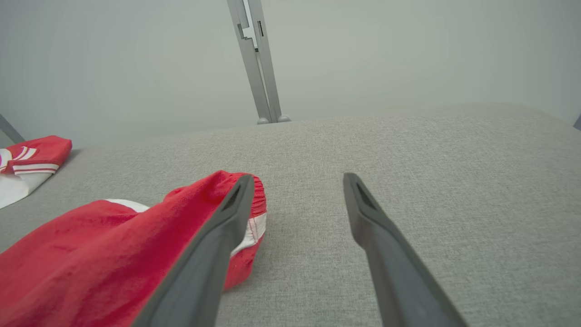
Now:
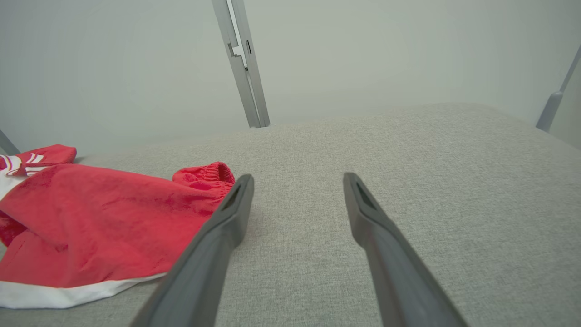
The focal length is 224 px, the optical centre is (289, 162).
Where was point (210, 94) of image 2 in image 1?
[217, 81]
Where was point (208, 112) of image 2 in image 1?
[215, 101]
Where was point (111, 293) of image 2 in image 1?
out of view
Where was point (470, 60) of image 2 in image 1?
[510, 51]
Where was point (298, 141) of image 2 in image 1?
[318, 147]
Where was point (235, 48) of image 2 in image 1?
[245, 29]
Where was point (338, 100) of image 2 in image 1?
[357, 91]
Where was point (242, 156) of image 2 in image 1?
[253, 162]
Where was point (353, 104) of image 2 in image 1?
[374, 96]
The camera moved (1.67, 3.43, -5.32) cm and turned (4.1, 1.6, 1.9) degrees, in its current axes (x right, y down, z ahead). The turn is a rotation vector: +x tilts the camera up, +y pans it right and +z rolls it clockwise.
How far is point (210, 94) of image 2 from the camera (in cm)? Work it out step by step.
Match in image 1: (217, 81)
Lens distortion: small
Without the rotation = (217, 81) rotated by (-4.1, -1.6, -1.9) degrees = (209, 101)
Parallax in y = 101 - 94 = 7 px, too small to triangulate
Depth by eye ≈ 72.2 cm
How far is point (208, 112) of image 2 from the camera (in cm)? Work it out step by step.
Match in image 1: (215, 101)
Lens distortion: small
Without the rotation = (215, 101) rotated by (-4.1, -1.6, -1.9) degrees = (208, 120)
Parallax in y = 120 - 112 = 8 px, too small to triangulate
Depth by eye ≈ 75.8 cm
